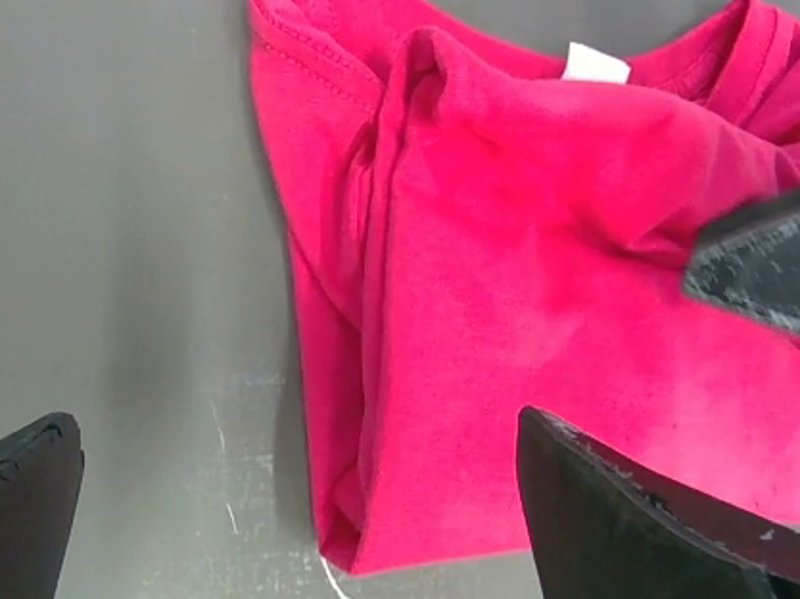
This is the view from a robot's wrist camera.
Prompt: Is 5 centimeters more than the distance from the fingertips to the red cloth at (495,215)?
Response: nope

